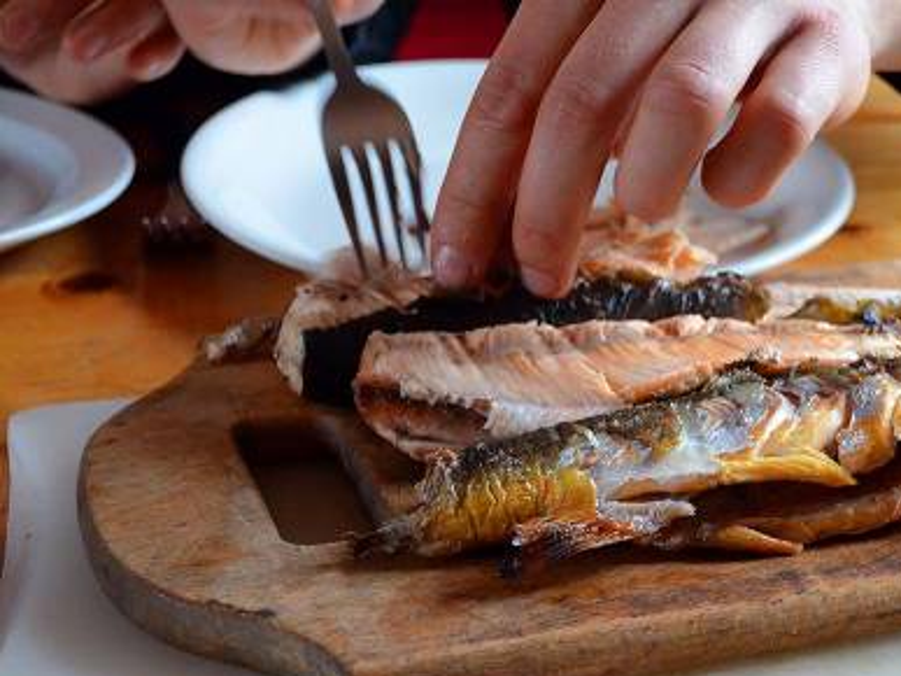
How far from the camera would you say the fish fillet located at (818, 437) is (meters)? A rough figure will do. Reply in plain English.
The fish fillet located at (818, 437) has a depth from the camera of 0.67 metres.
what's the gap in depth from the spot at pixel (520, 325) to the spot at pixel (101, 227)
Report lengths in meters. A rough figure will do. Reply in plain English.
Relative to the spot at pixel (520, 325), the spot at pixel (101, 227) is further back by 0.19 metres.
How distant is the fish fillet located at (818, 437) from the white plate located at (303, 210) (meters)? A rough figure will do. Reply in plain English.
The direct distance between the white plate located at (303, 210) and the fish fillet located at (818, 437) works out to 0.30 metres.
Find the depth of the white plate located at (303, 210). Report lengths in meters. A rough figure will do. Reply in plain English.
From the lens, the white plate located at (303, 210) is about 0.90 metres away.
Say whether the spot at pixel (196, 395) is located less than 1 metre from the camera that shot this.
Yes
What's the length of the vector from the spot at pixel (110, 155) to the spot at pixel (196, 395) (meters)? A rough figure will do. Reply in plain English.
Between the spot at pixel (110, 155) and the spot at pixel (196, 395), the distance is 0.20 metres.
